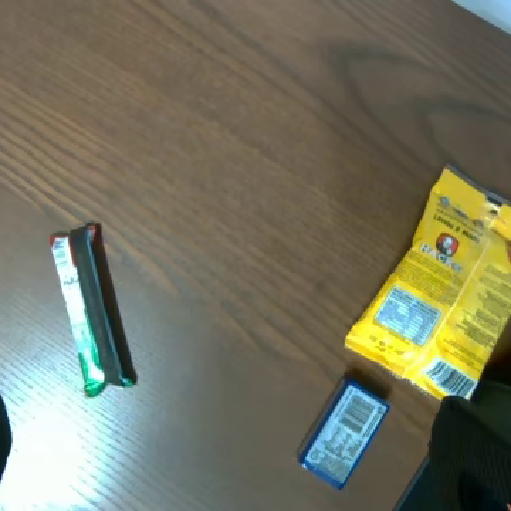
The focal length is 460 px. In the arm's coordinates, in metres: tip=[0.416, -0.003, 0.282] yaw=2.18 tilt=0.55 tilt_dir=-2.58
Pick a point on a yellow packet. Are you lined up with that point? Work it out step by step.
Yellow packet: pixel (429, 327)
Where the gripper would land: (204, 328)
Error right in the picture ≈ 0.175 m
Error up in the picture ≈ 0.005 m
Picture right, in the arm's axes = (cos(yaw), sin(yaw)) = (cos(2.18), sin(2.18)) = (-0.572, 0.820)
Picture up, in the arm's axes = (-sin(yaw), cos(yaw)) = (-0.820, -0.572)
Move = error right · picture right + error up · picture up = 0.175 · (-0.572, 0.820) + 0.005 · (-0.820, -0.572) = (-0.104, 0.141) m
Target = tip + move = (0.416, -0.003) + (-0.104, 0.141) = (0.312, 0.138) m
Length of the move = √((-0.104)² + 0.141²) = 0.175 m
Lined up (within 0.02 m)? 0.175 ≥ 0.02, so no
